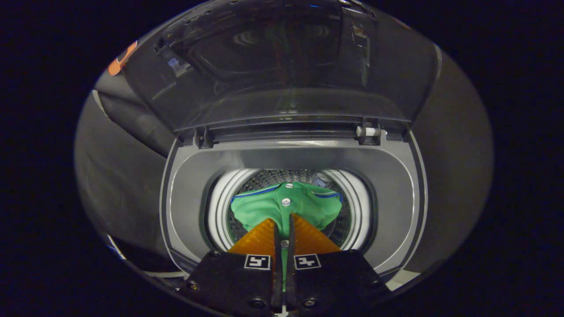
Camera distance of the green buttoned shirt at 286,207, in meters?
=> about 0.139 m
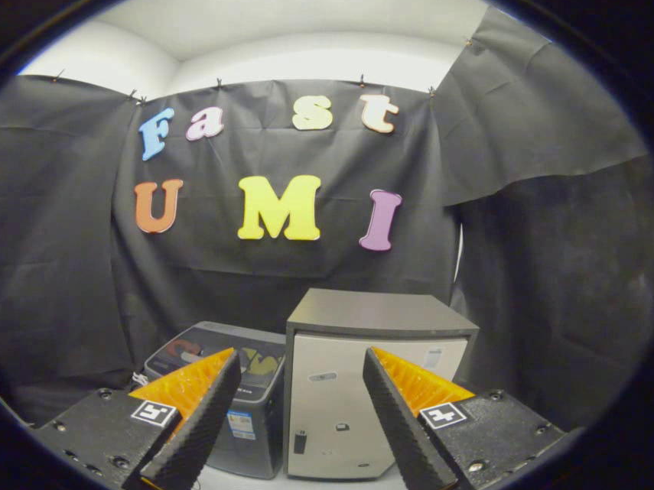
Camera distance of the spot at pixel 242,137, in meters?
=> about 1.004 m
